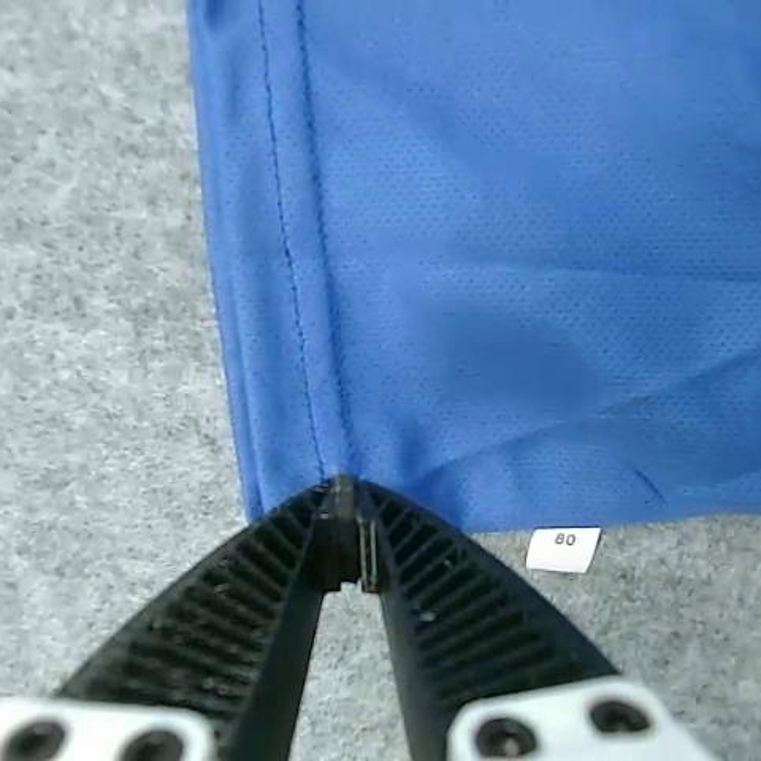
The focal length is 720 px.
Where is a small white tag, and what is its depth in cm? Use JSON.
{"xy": [565, 550], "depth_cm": 16.0}
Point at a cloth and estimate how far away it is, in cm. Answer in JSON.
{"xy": [560, 262], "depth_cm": 13.9}
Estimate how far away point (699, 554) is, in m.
0.160
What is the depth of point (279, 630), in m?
0.093
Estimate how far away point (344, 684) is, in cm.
17.4
